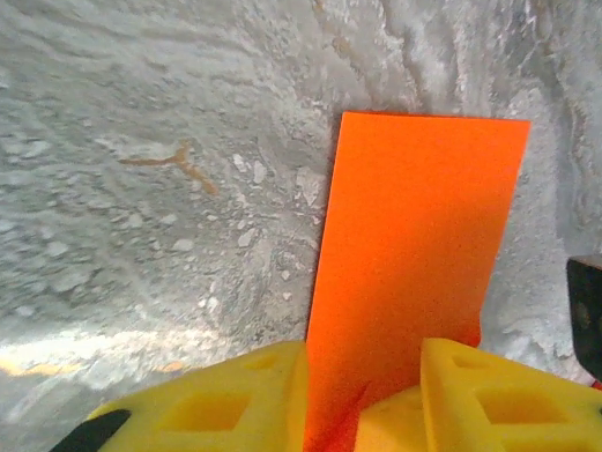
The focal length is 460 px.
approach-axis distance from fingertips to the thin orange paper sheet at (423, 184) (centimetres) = 6.8
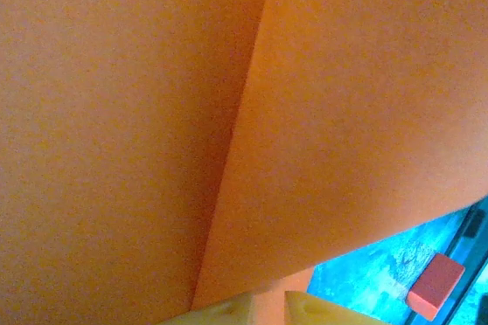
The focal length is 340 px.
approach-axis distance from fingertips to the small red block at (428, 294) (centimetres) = 18.5
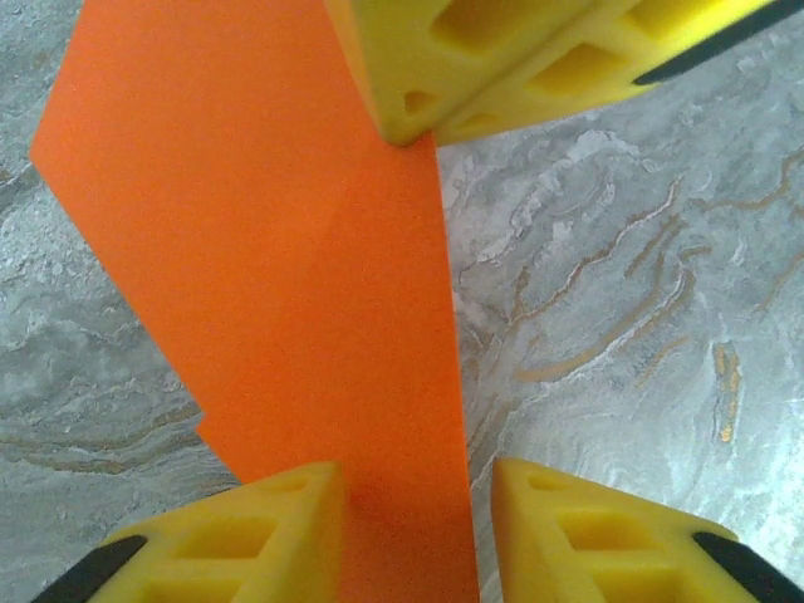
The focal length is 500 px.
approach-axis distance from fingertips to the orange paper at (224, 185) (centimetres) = 6.3
